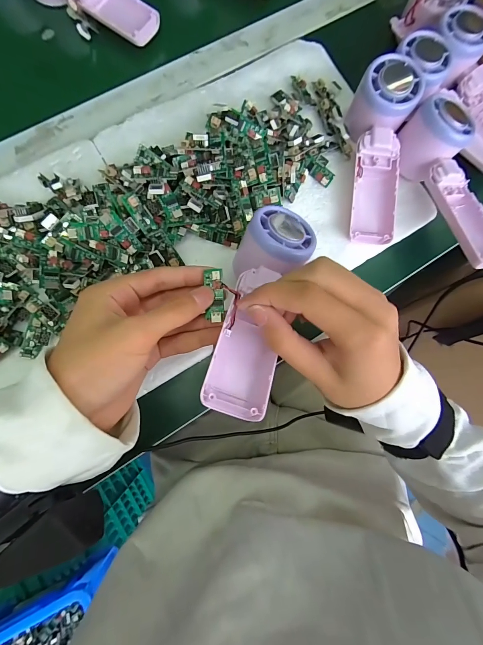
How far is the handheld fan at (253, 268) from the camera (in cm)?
22.9
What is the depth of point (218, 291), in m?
0.223
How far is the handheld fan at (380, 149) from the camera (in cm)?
29.9
